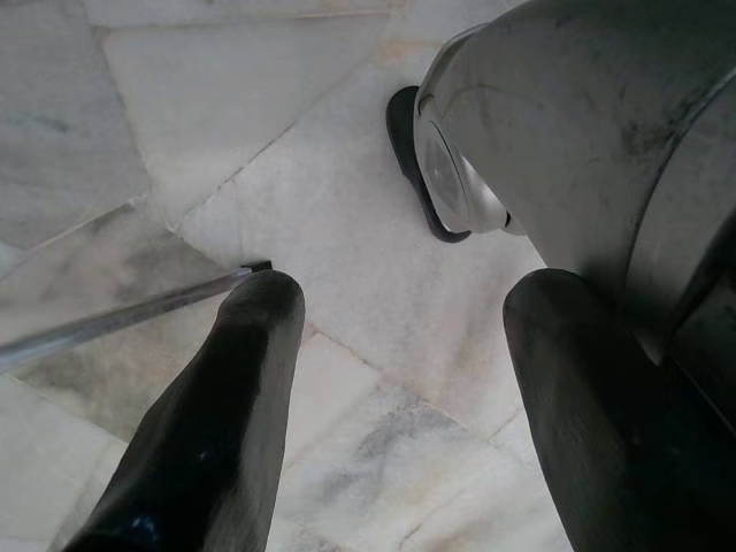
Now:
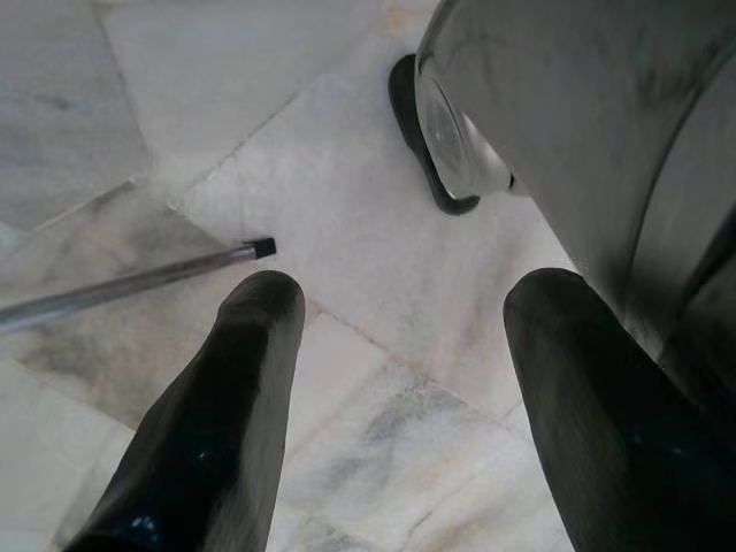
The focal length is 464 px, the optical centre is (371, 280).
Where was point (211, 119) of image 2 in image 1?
[210, 144]
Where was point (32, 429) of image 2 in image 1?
[29, 443]
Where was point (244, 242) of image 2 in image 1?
[242, 265]
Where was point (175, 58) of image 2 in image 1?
[175, 83]
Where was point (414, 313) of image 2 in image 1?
[407, 335]
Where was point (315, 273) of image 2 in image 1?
[311, 295]
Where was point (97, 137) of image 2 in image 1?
[96, 159]
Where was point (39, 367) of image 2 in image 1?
[36, 383]
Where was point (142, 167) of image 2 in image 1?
[141, 190]
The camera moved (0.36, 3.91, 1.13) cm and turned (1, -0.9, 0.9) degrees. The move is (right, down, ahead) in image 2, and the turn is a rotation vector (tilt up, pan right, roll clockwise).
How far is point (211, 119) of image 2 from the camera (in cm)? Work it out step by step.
Match in image 1: (210, 144)
Lens distortion: small
With the camera's turn undone = (210, 144) rotated by (-1, 0.9, -0.9) degrees = (217, 156)
Disparity in y = 156 - 119 = 37 px
Pixels from centre = 156 - 280 = -124 px
Depth = (focal length * move down - pixels from centre * move ahead) / disparity = (464 * 3.91 - (-124) * 1.13) / 37 = (1814.24 - (-140.12)) / 37 = 1954.36 / 37 = 52.8 cm
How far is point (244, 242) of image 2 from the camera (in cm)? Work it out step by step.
Match in image 1: (242, 265)
Lens distortion: small
With the camera's turn undone = (242, 265) rotated by (-1, 0.9, -0.9) degrees = (250, 275)
Disparity in y = 275 - 242 = 33 px
Pixels from centre = 275 - 280 = -5 px
Depth = (focal length * move down - pixels from centre * move ahead) / disparity = (464 * 3.91 - (-5) * 1.13) / 33 = (1814.24 - (-5.65)) / 33 = 1819.89 / 33 = 55.1 cm
